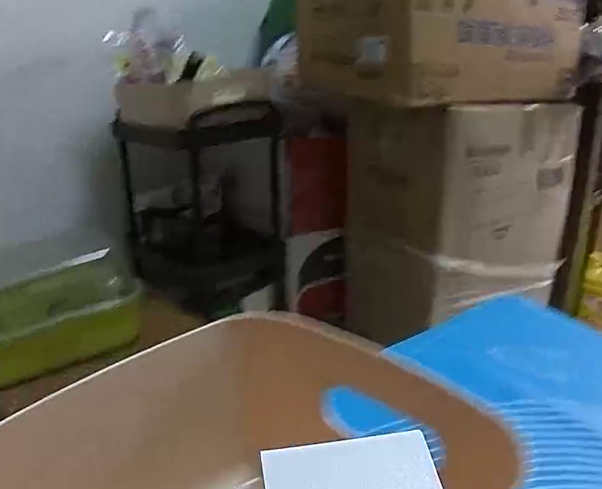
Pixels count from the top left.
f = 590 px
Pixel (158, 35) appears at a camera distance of 1013mm.
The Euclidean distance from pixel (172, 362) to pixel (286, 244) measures 818mm.
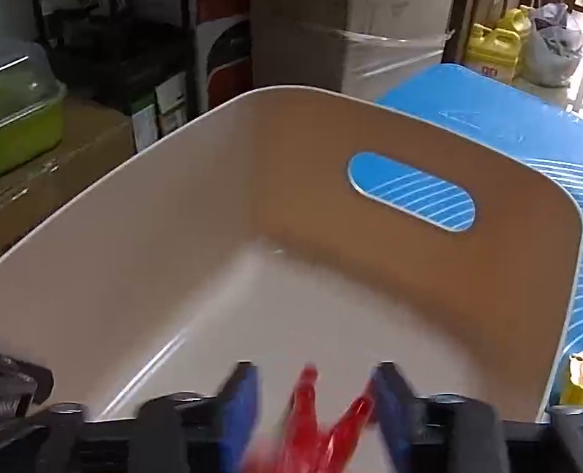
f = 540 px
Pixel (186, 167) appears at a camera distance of 282mm.
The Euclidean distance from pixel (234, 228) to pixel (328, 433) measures 140mm.
